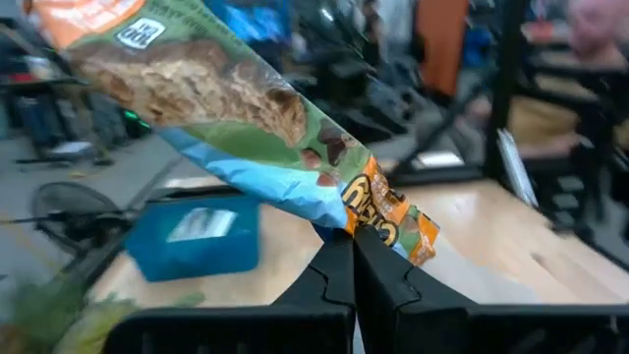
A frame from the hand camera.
Who's closer to the camera, the surface at <152, 166> or the surface at <316, 186>?
Going with the surface at <316, 186>.

Check whether the surface at <339, 72> lies at a greater depth than the surface at <214, 202>.
no

Give the depth of the surface at <109, 225> relative to the camera.
Around 56.3 centimeters.

From where the camera is, is the surface at <598, 41> the more distant one compared to the surface at <290, 219>?
yes

In three-dimensional space, how far apart are the surface at <214, 202> and the surface at <339, 72>?
It comes to 29.4 centimeters.

